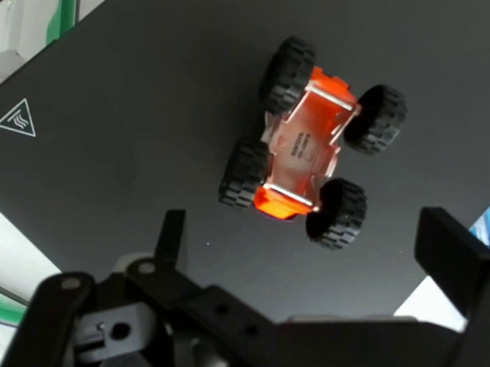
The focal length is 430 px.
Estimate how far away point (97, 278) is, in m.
0.185
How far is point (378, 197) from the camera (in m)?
0.208
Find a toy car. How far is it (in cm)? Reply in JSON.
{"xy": [281, 163], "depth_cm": 16.4}
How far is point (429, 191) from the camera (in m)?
0.213
